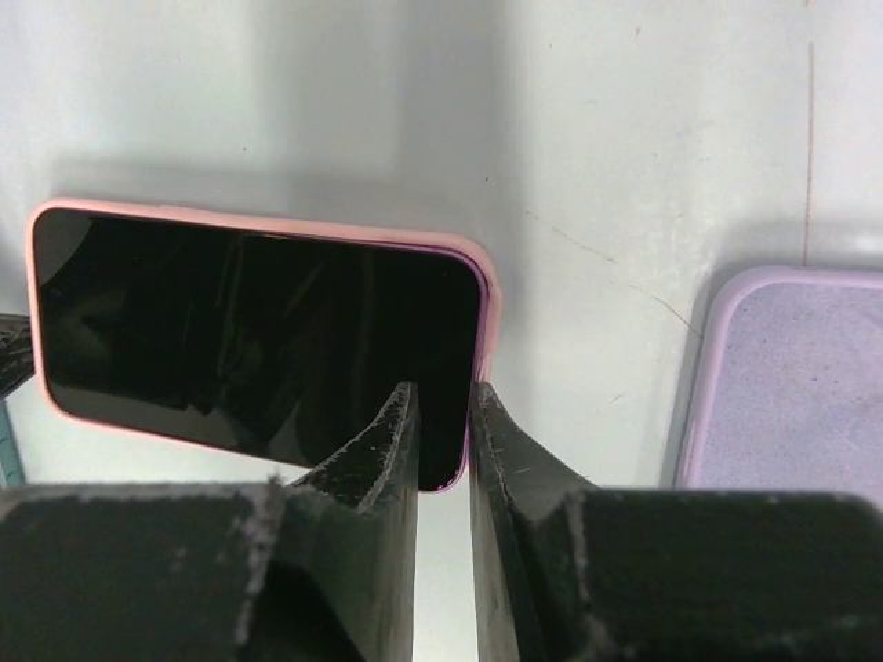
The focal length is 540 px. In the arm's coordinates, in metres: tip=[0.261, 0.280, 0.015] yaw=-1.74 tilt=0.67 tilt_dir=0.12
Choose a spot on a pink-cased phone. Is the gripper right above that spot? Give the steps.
Pink-cased phone: pixel (467, 251)
Spot straight below the gripper: (443, 395)
Gap right in the picture ≈ 0.005 m
Gap up in the picture ≈ 0.039 m
Picture right, in the arm's axes = (cos(yaw), sin(yaw)) = (cos(-1.74), sin(-1.74)) = (-0.168, -0.986)
Picture up, in the arm's axes = (-sin(yaw), cos(yaw)) = (0.986, -0.168)
Move = gap right * picture right + gap up * picture up = 0.005 * (-0.168, -0.986) + 0.039 * (0.986, -0.168) = (0.038, -0.011) m
Target = tip + move = (0.261, 0.280) + (0.038, -0.011) = (0.299, 0.269) m
Length of the move = sqrt(0.038^2 + (-0.011)^2) = 0.040 m
Lined up (within 0.02 m)? 0.040 >= 0.02, so no
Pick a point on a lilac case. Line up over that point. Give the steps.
Lilac case: pixel (787, 413)
Spot straight below the gripper: (443, 395)
Gap right in the picture ≈ 0.092 m
Gap up in the picture ≈ -0.004 m
Picture right, in the arm's axes = (cos(yaw), sin(yaw)) = (cos(-1.74), sin(-1.74)) = (-0.168, -0.986)
Picture up, in the arm's axes = (-sin(yaw), cos(yaw)) = (0.986, -0.168)
Move = gap right * picture right + gap up * picture up = 0.092 * (-0.168, -0.986) + (-0.004) * (0.986, -0.168) = (-0.019, -0.090) m
Target = tip + move = (0.261, 0.280) + (-0.019, -0.090) = (0.242, 0.190) m
Length of the move = sqrt((-0.019)^2 + (-0.090)^2) = 0.092 m
Lined up before the move (within 0.02 m)? 0.092 >= 0.02, so no
